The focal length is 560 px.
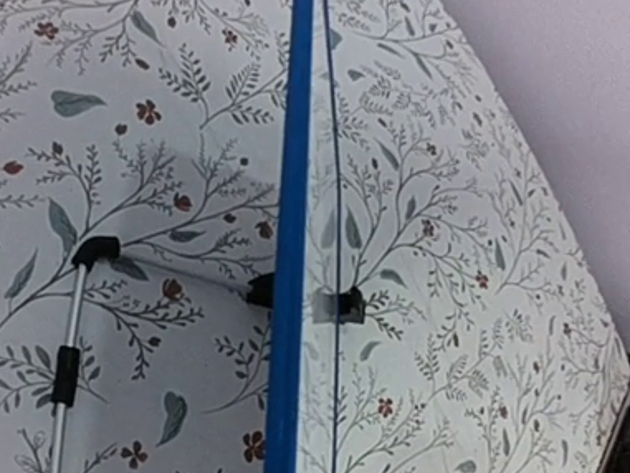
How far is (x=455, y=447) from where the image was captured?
38.1 cm

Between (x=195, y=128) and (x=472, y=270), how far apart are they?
10.50 inches

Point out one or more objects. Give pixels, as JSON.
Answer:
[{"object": "wire stand", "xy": [62, 396]}]

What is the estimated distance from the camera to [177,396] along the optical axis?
26.6 cm

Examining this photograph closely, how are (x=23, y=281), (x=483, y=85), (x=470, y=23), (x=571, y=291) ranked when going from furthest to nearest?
(x=470, y=23), (x=483, y=85), (x=571, y=291), (x=23, y=281)

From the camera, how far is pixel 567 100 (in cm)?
66.9

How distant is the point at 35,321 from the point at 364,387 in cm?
20.4

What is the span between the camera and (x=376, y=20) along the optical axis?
1.772 ft

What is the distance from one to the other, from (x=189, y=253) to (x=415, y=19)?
0.433 meters

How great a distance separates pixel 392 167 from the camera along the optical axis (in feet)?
1.488

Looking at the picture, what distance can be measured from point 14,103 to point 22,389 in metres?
0.150

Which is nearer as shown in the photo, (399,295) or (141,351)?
(141,351)

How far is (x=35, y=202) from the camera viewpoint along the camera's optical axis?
0.254m

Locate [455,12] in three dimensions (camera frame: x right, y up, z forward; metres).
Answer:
(0.196, 0.313, 0.729)

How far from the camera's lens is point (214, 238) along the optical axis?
1.037ft

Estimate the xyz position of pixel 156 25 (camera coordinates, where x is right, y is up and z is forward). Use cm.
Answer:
(-10.4, 14.2, 34.9)

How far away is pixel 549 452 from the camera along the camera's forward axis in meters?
0.462

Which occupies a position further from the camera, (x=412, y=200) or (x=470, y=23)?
(x=470, y=23)
